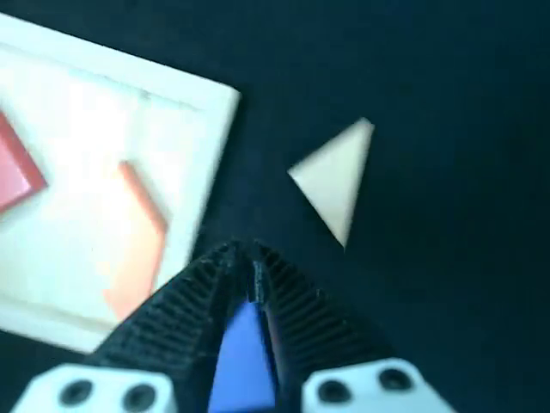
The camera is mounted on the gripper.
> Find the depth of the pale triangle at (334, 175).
0.154 m
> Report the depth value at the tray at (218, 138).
0.150 m
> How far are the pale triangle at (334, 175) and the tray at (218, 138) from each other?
0.047 m
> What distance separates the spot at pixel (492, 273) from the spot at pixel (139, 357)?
0.144 m
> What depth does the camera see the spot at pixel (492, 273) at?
0.162 m
